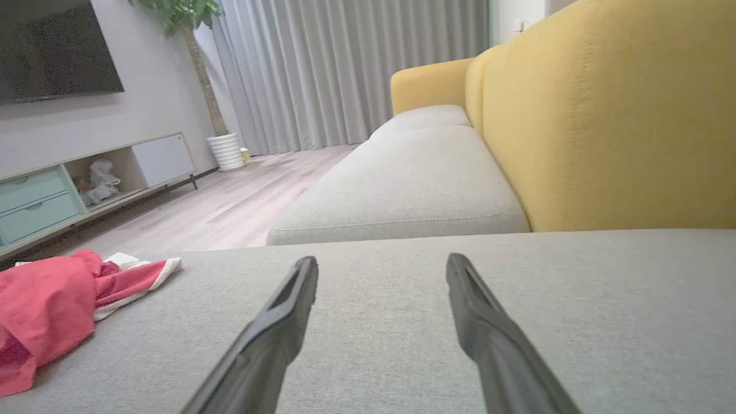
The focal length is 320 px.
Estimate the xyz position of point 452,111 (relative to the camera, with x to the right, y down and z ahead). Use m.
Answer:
(0.564, -0.633, 2.197)

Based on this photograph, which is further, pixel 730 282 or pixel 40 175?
pixel 40 175

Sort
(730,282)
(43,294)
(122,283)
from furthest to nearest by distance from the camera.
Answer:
(122,283)
(43,294)
(730,282)

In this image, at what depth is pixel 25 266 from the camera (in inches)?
15.51

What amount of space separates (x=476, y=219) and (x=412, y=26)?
135.36 inches

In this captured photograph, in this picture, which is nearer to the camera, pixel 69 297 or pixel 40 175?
pixel 69 297

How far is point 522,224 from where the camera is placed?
1.982 feet

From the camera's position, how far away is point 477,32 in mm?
3343

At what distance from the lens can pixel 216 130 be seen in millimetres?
3524

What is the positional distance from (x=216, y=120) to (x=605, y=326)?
3.826 metres

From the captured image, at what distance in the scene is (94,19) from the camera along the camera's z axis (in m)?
2.483

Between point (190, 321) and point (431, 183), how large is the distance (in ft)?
1.761

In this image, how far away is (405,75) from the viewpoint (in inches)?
110.24

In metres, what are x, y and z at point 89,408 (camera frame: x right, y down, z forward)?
(-0.232, 0.167, 0.246)

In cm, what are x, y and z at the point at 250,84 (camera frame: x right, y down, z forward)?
(-140.6, -147.0, 403.6)

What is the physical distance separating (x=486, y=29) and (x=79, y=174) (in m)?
3.715

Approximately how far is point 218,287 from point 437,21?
3699 millimetres

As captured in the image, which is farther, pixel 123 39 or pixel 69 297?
pixel 123 39

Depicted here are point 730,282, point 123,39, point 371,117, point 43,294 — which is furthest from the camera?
point 371,117

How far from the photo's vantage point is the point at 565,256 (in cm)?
34.2

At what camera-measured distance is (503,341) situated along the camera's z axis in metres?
0.071

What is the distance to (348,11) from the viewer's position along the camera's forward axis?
3541 mm

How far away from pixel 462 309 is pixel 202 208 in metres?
2.510
